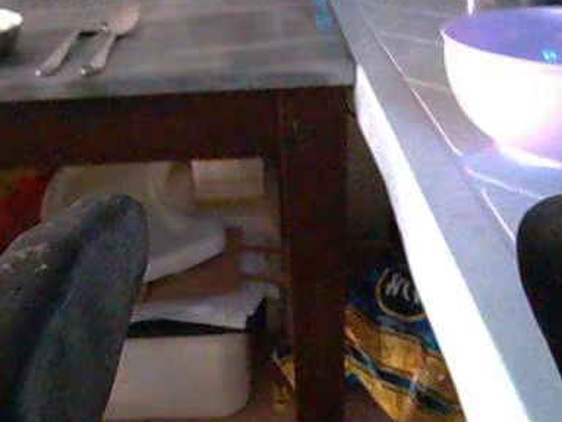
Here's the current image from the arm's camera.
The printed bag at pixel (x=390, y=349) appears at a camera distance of 91 centimetres.
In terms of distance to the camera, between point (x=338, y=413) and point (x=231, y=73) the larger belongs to point (x=338, y=413).
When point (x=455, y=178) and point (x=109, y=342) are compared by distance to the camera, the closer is point (x=109, y=342).
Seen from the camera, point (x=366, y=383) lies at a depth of 91 centimetres.
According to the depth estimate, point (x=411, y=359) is 88 centimetres from the camera.
